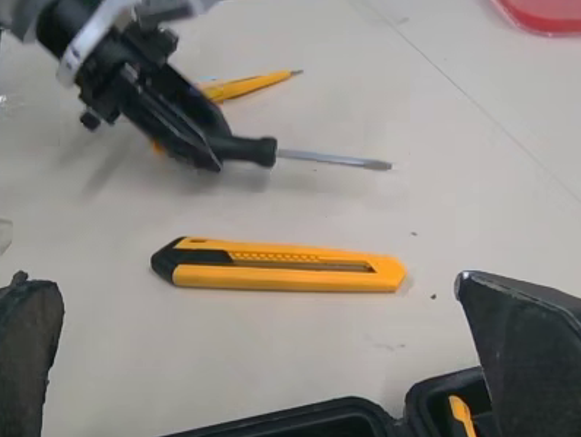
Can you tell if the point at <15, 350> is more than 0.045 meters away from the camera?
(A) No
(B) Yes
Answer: B
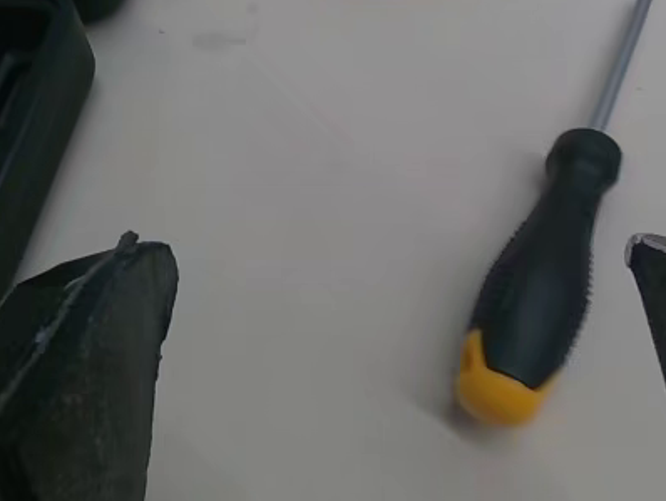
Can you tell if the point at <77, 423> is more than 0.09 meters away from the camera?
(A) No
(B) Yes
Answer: A
